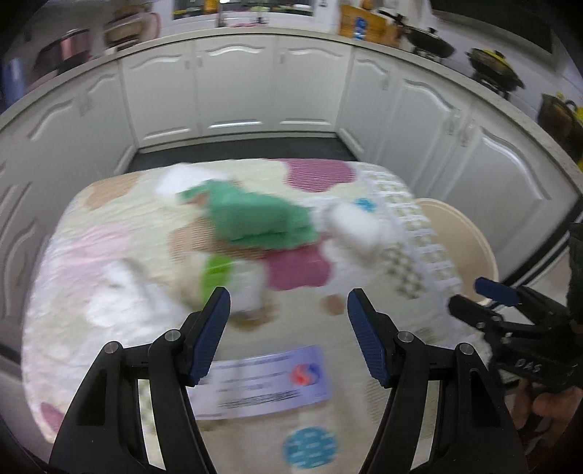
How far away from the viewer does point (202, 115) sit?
1.143 metres

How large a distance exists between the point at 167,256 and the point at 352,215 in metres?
0.198

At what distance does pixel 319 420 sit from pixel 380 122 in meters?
1.184

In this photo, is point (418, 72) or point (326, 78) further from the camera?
point (326, 78)

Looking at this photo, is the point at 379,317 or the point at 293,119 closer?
the point at 379,317

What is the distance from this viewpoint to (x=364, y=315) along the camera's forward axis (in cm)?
9.2

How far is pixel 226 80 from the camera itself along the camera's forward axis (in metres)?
1.006

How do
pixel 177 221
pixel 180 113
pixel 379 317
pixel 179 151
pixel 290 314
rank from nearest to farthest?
pixel 379 317
pixel 290 314
pixel 177 221
pixel 180 113
pixel 179 151

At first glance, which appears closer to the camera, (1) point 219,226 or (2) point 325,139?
(1) point 219,226

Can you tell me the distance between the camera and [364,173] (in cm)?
33.1

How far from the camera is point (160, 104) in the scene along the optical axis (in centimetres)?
99.8

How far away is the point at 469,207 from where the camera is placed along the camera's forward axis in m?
0.563

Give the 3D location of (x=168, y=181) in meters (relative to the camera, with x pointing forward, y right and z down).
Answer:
(0.235, -0.144, -0.068)

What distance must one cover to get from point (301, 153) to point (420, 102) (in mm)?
781

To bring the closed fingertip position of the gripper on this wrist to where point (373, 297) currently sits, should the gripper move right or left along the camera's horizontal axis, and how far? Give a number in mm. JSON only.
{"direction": "right", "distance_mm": 84}

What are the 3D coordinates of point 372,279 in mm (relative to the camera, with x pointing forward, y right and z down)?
(218, 86, 42)

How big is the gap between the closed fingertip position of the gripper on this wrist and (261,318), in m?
0.068

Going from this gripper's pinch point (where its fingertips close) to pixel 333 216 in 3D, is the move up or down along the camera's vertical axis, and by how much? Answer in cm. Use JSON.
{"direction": "up", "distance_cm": 5.7}

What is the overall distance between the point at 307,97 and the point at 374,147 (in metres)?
0.536

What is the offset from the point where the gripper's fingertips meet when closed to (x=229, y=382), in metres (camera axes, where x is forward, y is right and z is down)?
(0.001, -0.042, 0.067)

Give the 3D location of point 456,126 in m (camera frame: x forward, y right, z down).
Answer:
(0.532, 0.572, -0.381)

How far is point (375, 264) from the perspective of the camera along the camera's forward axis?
22.9 cm

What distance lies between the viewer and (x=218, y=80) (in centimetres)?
99.2

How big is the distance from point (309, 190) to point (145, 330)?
0.814 ft

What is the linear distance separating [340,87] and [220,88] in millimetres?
739

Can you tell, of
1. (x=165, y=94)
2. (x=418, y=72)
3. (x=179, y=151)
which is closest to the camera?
(x=418, y=72)

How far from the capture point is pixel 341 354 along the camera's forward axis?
16.9 cm
